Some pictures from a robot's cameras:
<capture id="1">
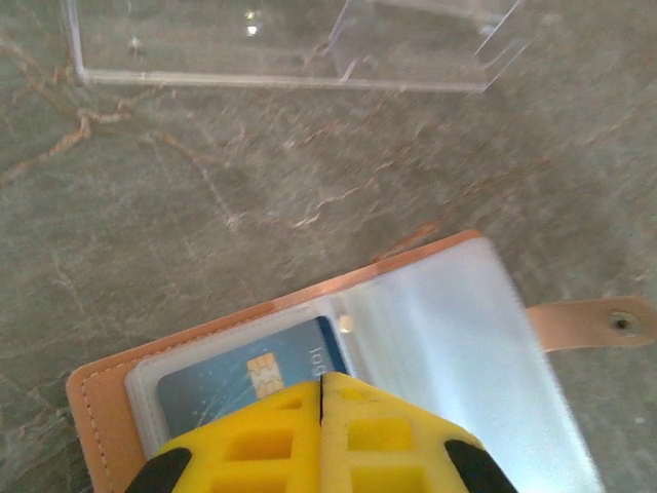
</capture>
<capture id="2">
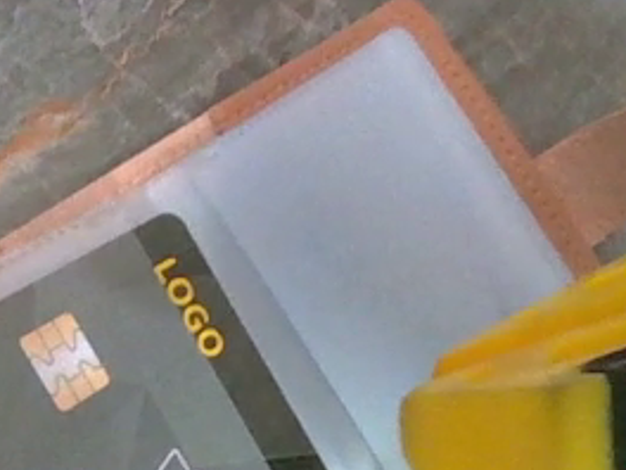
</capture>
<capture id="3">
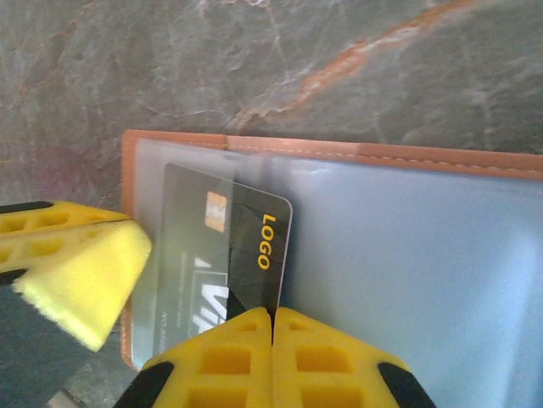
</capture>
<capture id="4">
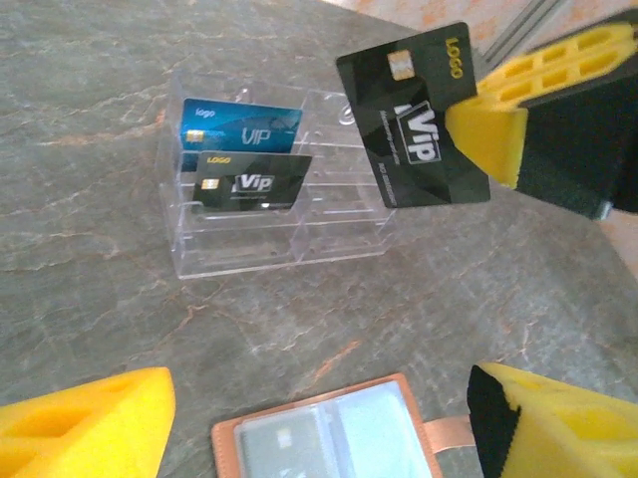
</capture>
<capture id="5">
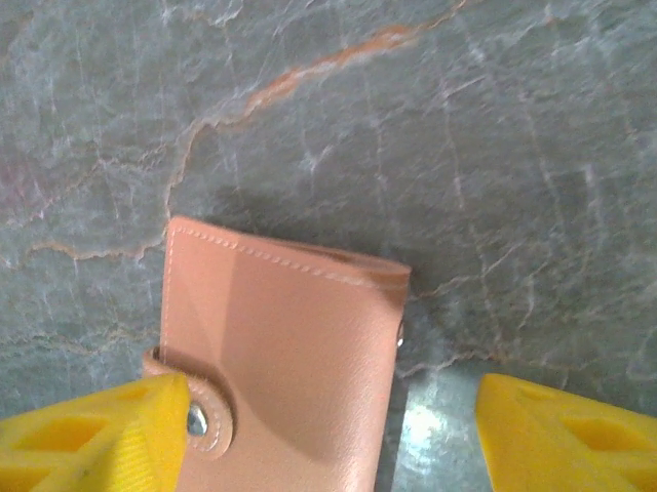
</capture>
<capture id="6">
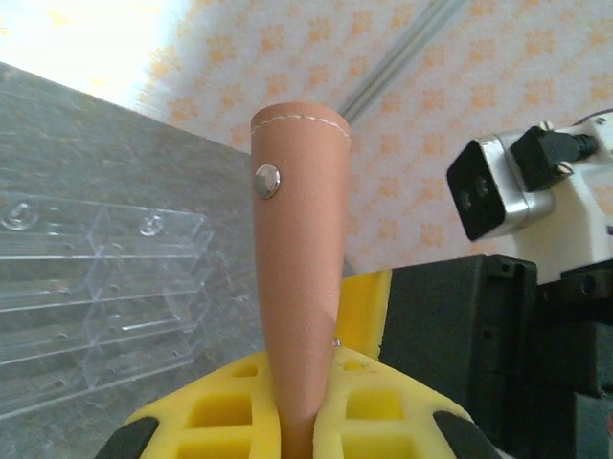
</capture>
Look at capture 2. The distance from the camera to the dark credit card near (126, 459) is 116 millimeters.
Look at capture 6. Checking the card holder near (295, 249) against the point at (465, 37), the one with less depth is the card holder near (295, 249).
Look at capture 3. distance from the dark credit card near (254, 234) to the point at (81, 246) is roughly 56 millimeters
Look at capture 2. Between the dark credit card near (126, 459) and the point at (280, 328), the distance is 35 millimeters.
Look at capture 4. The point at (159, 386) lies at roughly 88 millimeters from the camera.
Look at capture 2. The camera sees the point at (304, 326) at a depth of 145 millimeters.
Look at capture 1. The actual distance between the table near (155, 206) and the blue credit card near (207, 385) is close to 57 millimeters.
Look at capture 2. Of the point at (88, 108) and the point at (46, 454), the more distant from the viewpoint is the point at (88, 108).
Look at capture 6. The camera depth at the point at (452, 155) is 737 millimeters.
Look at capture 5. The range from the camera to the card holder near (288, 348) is 97 millimeters.
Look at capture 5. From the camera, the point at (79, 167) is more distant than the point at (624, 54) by 85 millimeters.
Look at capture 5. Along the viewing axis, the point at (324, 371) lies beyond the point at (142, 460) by 21 millimeters.
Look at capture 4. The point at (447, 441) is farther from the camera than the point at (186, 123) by 58 millimeters.
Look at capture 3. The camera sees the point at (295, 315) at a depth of 85 millimeters.
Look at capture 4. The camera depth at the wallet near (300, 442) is 260 millimeters.
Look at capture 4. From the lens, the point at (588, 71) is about 132 millimeters away.
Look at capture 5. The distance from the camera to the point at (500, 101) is 91 millimeters.
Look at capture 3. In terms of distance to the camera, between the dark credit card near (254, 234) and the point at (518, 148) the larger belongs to the dark credit card near (254, 234).
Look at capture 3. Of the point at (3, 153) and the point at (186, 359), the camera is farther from the point at (3, 153).
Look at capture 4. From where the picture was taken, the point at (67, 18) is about 360 millimeters away.
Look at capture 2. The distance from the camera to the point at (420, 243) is 165 millimeters.
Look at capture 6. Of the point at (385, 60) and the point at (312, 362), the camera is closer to the point at (312, 362).
